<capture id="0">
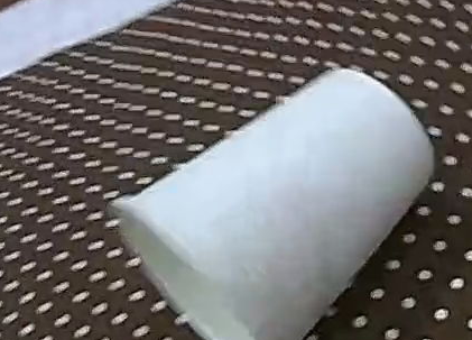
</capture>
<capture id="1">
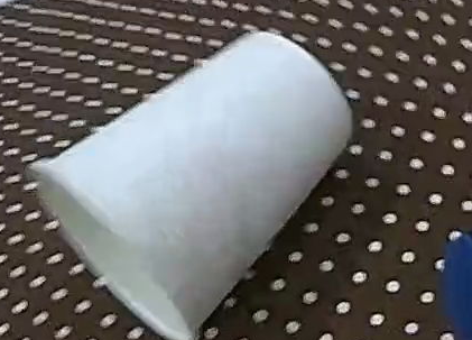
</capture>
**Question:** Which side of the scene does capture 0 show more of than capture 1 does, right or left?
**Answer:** Left

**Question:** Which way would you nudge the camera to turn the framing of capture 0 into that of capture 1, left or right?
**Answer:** Right

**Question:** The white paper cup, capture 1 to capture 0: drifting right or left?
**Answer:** Right

